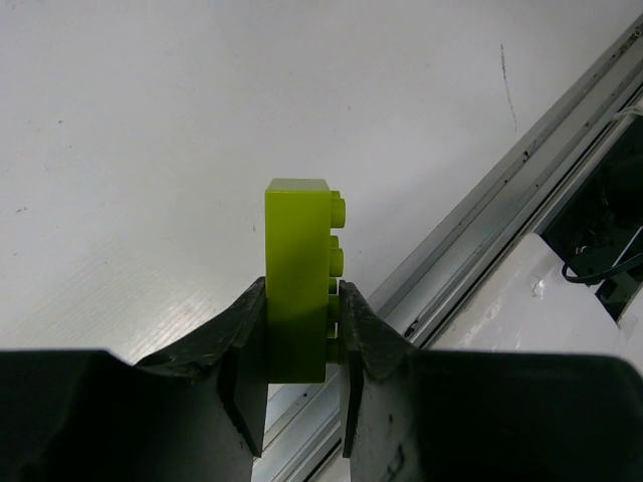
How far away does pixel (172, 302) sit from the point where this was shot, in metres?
0.308 metres.
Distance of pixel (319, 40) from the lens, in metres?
0.378 metres.
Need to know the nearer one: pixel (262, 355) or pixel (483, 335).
Pixel (262, 355).
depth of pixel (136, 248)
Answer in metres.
0.310 metres.
